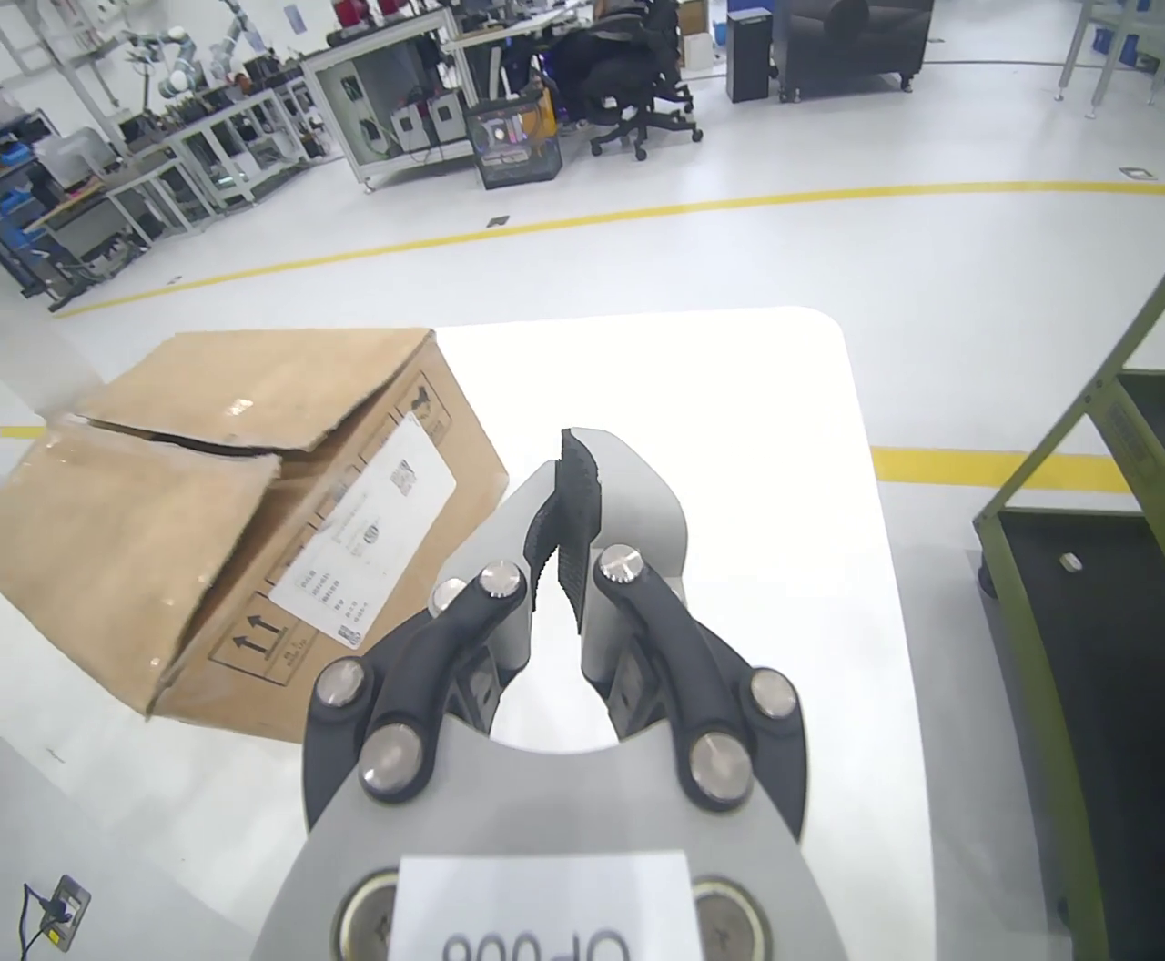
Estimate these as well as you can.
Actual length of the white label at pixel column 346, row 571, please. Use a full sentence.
The object referred to as the white label at pixel column 346, row 571 is roughly 5.0 inches long.

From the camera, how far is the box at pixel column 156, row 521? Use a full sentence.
The distance between the camera and the box at pixel column 156, row 521 comes out to 8.5 inches.

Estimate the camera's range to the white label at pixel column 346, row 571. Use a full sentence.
Measured from the camera, the white label at pixel column 346, row 571 is 9.7 inches away.

